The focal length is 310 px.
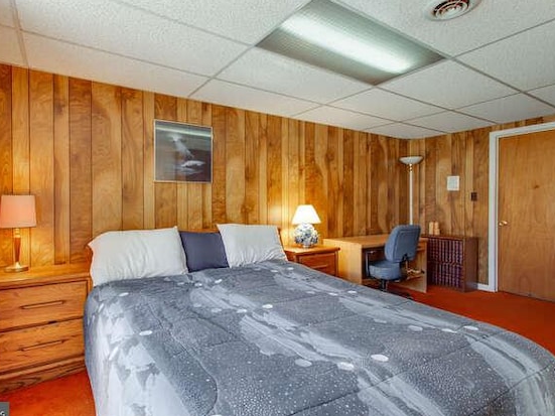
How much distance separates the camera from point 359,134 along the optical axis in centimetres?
451

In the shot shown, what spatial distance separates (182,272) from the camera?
239 cm

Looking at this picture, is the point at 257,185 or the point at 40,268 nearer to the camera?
the point at 40,268

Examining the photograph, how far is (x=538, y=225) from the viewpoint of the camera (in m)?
3.94

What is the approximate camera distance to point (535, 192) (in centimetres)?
395

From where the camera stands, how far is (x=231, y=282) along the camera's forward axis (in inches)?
85.2

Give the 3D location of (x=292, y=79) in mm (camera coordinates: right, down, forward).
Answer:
(120, -1065, 2583)

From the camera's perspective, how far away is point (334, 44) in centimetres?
208

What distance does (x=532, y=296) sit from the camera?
3.99 m

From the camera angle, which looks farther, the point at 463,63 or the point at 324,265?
the point at 324,265

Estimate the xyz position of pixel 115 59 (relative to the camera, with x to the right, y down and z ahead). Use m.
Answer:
(-1.16, -1.06, 2.17)

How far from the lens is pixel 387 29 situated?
190 cm

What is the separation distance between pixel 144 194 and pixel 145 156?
35 centimetres

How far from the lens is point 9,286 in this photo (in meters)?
1.90

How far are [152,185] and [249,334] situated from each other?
199cm

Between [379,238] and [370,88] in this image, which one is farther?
[379,238]

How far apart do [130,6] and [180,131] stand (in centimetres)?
145

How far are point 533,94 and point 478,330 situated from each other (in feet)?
8.84

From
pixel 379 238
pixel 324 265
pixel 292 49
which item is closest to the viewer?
pixel 292 49

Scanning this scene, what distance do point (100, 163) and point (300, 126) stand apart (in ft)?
7.57

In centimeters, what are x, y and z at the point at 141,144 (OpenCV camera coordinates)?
(-125, -58, 280)

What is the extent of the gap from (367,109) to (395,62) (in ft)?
3.60

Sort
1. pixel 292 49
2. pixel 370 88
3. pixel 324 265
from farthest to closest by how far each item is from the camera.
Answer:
pixel 324 265, pixel 370 88, pixel 292 49
